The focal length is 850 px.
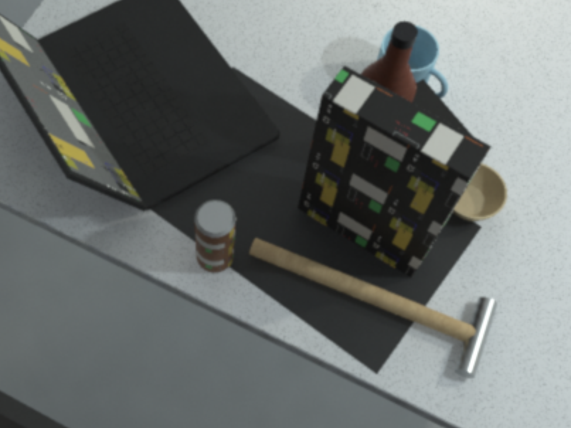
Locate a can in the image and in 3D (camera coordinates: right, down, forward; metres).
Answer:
[214,235], at (-0.091, 0.028, 1.085)

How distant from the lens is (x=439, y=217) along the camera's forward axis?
105.1 centimetres

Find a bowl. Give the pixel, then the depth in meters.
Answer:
(482, 196), 1.285 meters

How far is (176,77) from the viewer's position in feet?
4.347

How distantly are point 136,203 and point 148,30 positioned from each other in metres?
0.329

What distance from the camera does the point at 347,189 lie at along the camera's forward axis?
112.5cm

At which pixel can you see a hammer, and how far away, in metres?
(394, 303), 1.180 metres

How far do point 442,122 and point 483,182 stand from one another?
331 mm

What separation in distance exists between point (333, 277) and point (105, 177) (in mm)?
342

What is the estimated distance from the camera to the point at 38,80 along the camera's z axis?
1.178 metres

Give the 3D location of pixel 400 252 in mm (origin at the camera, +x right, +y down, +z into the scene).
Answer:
(156, 53, 1183)

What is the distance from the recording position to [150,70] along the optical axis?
1326 mm

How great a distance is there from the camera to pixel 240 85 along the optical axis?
132.7 cm

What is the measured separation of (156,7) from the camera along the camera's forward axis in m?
1.380

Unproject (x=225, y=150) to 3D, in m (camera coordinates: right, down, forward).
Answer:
(-0.090, -0.095, 1.275)

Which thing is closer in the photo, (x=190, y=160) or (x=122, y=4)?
(x=190, y=160)

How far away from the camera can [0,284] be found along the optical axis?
1.822m

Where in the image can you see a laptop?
[128,95]

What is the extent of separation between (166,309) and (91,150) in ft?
2.384
